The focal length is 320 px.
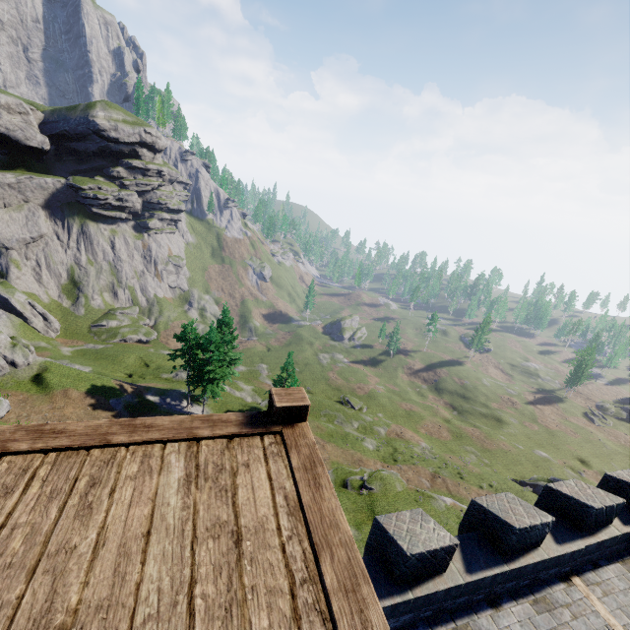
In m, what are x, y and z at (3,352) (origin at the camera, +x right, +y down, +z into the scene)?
(-33.35, 4.06, 33.72)

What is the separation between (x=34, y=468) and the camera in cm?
207

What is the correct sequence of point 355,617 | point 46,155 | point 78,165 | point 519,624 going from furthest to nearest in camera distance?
1. point 78,165
2. point 46,155
3. point 519,624
4. point 355,617

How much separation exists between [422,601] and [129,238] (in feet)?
277

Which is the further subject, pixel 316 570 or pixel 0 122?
pixel 0 122

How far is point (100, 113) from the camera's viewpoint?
63.3 metres

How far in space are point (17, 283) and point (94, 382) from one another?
3568cm

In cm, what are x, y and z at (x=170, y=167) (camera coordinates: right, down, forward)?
(-3660, -3735, 7994)

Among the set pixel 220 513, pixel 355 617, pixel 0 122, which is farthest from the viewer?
pixel 0 122

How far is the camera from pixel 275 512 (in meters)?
2.06

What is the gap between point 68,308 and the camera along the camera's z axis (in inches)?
2425

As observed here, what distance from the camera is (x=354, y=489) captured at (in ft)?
100

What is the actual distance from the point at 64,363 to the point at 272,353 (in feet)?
129

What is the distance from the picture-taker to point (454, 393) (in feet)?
249

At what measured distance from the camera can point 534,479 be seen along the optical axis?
44406 millimetres

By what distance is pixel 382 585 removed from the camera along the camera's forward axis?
668cm

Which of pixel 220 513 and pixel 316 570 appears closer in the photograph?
pixel 316 570

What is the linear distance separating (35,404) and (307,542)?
42.8m

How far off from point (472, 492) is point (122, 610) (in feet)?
160

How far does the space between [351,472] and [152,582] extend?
35587 millimetres

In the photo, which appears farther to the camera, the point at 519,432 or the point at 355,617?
the point at 519,432

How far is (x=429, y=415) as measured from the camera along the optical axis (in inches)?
2459

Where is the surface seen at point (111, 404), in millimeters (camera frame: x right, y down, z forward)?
(-23635, 10358, 36625)
